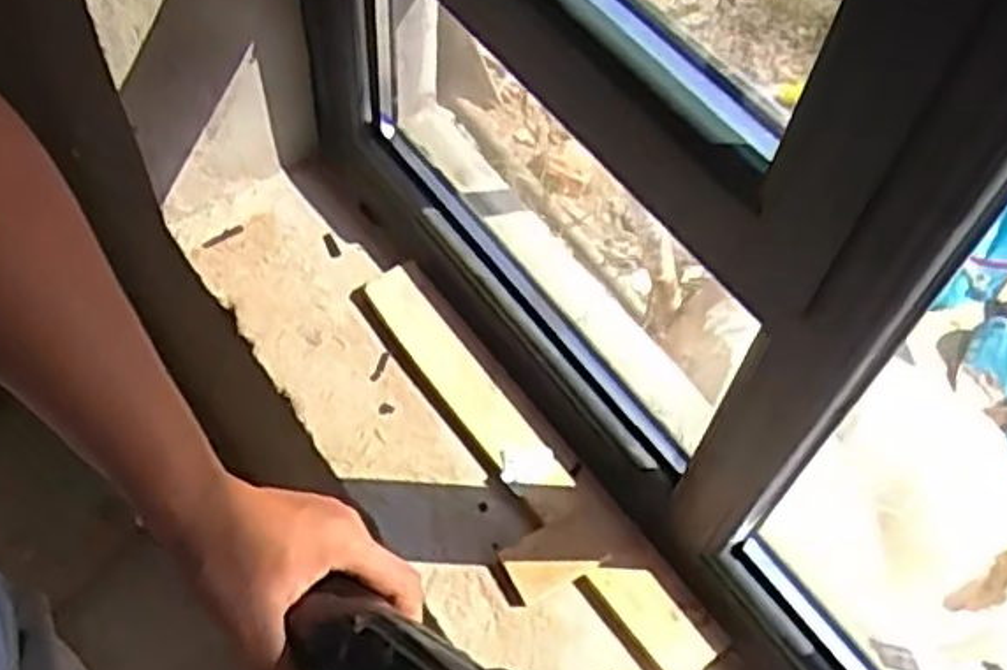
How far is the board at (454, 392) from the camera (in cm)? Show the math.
Opposite edges: (372, 280), (542, 489)
True size ≈ 29.0 cm
Size in pixels = √((542 − 372)² + (489 − 280)²) = 269 px
Focal length ≈ 990 px
Distance = focal length × true size ÷ size in pixels = 990 × 29.0 ÷ 269 = 106.7 cm
